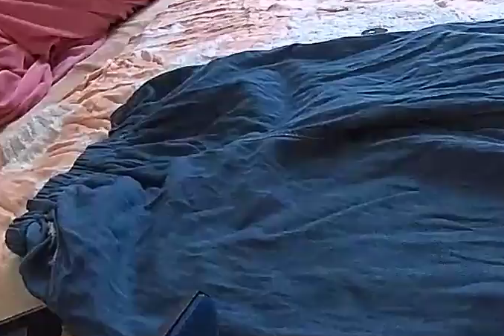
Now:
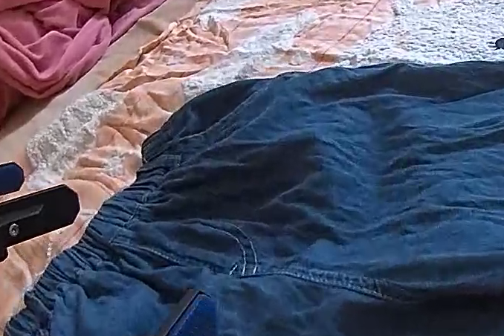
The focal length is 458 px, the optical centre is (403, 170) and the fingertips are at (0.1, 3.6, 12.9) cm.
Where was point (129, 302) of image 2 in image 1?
[118, 187]
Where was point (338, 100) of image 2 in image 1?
[256, 67]
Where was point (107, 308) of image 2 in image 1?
[101, 191]
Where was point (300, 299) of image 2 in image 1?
[245, 150]
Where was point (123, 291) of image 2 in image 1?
[112, 182]
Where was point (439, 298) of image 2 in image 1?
[335, 132]
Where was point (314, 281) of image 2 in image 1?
[253, 140]
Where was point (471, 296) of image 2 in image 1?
[352, 129]
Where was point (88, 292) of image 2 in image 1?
[85, 184]
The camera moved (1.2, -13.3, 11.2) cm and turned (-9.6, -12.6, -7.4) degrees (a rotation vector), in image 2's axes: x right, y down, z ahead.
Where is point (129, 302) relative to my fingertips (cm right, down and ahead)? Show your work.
Match in image 1: (118, 187)
Lens distortion: too large to triangulate
Depth by eye ≈ 20.4 cm
Right of the camera ≈ -14.6 cm
Down from the camera ≈ 7.0 cm
Offset = (right, down, depth) - fingertips = (-14.6, 7.0, 20.4) - (0.1, 3.6, 12.9) = (-14.7, 3.4, 7.5) cm
Between the fingers? no
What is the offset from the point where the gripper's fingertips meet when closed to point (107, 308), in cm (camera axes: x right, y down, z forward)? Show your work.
Match in image 1: (101, 191)
Lens distortion: too large to triangulate
Depth by eye ≈ 19.6 cm
Right of the camera ≈ -15.6 cm
Down from the camera ≈ 7.3 cm
Offset = (right, down, depth) - fingertips = (-15.6, 7.3, 19.6) - (0.1, 3.6, 12.9) = (-15.7, 3.7, 6.7) cm
Between the fingers? no
